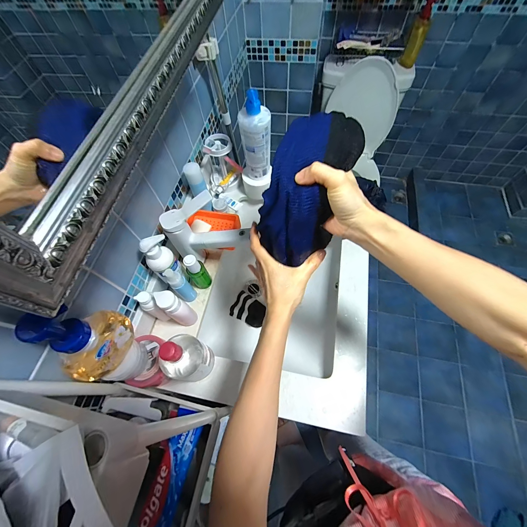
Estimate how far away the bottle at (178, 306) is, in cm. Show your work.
Opposite edges: (154, 292), (194, 324)
Real span ≈ 10.4 cm
Apparent span = √((194 − 154)² + (324 − 292)²) = 51 px
Focal length ≈ 250 px
Distance = focal length × real span ÷ apparent span = 250 × 10.4 ÷ 51 = 51.0 cm
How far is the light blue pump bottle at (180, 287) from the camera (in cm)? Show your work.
Opposite edges: (167, 269), (192, 301)
Real span ≈ 8.8 cm
Apparent span = √((192 − 167)² + (301 − 269)²) = 41 px
Distance = focal length × real span ÷ apparent span = 250 × 8.8 ÷ 41 = 53.7 cm
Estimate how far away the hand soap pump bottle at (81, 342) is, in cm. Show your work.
Opposite edges: (15, 336), (135, 332)
Real span ≈ 17.5 cm
Apparent span = √((135 − 15)² + (336 − 332)²) = 120 px
Distance = focal length × real span ÷ apparent span = 250 × 17.5 ÷ 120 = 36.5 cm
